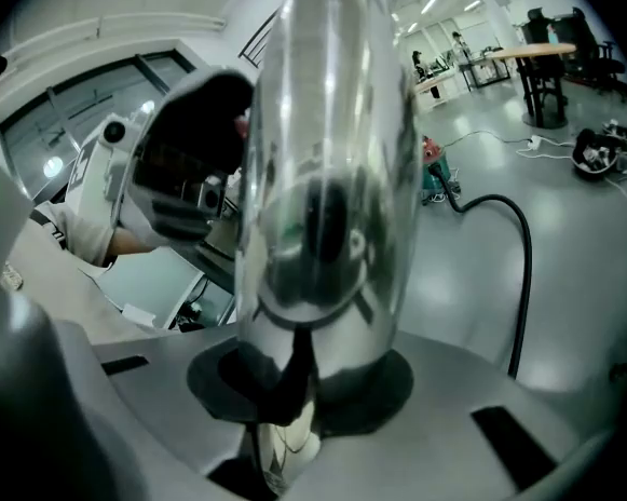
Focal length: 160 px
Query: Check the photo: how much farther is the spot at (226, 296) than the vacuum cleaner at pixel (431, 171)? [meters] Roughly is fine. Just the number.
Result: 1.0
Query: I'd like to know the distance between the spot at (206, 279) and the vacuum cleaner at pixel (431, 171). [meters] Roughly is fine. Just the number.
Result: 2.6
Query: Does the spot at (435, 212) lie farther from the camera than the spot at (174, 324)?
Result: no
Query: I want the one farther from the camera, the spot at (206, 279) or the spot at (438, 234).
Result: spot at (206, 279)
